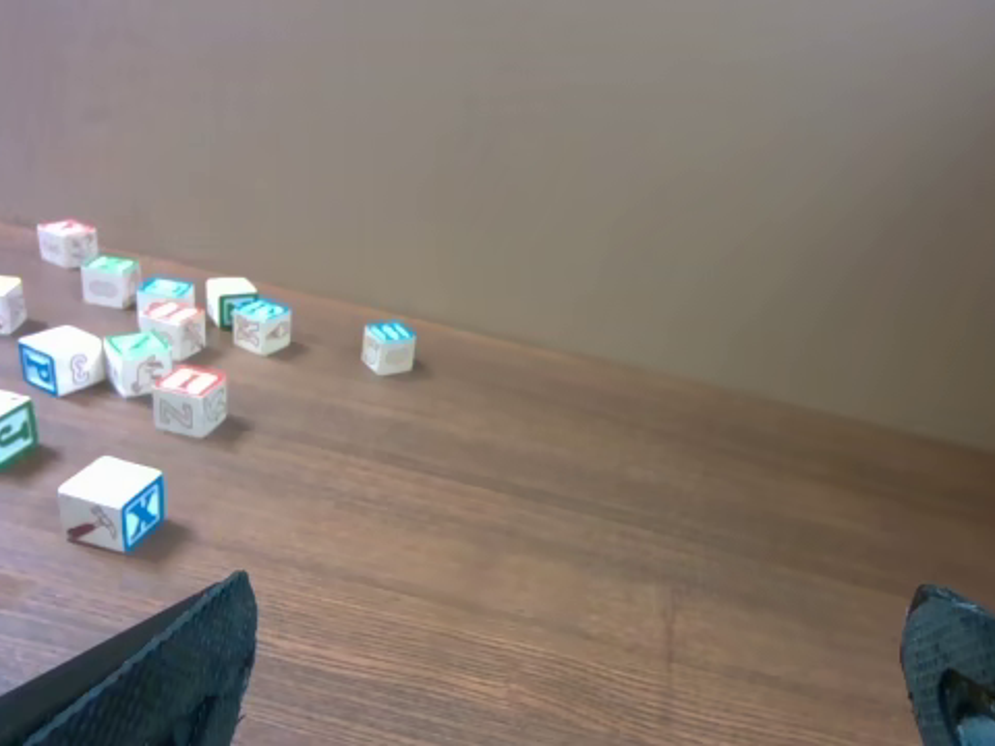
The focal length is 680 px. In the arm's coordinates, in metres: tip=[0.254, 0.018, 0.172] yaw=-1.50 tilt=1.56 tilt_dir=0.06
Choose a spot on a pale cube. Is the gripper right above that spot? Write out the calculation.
Pale cube: pixel (115, 496)
Spot straight below the gripper: below the image
Gap right in the image ~ -0.182 m
Gap up in the image ~ 0.179 m
Image right, in the arm's axes = (cos(yaw), sin(yaw)) = (cos(-1.50), sin(-1.50)) = (0.071, -0.997)
Image up, in the arm's axes = (-sin(yaw), cos(yaw)) = (0.997, 0.071)
Move = gap right * image right + gap up * image up = -0.182 * (0.071, -0.997) + 0.179 * (0.997, 0.071) = (0.166, 0.194) m
Goal = tip + move = (0.254, 0.018) + (0.166, 0.194) = (0.420, 0.212) m
Length of the move = sqrt(0.166**2 + 0.194**2) = 0.255 m
Lined up (within 0.02 m)? 0.255 >= 0.02, so no
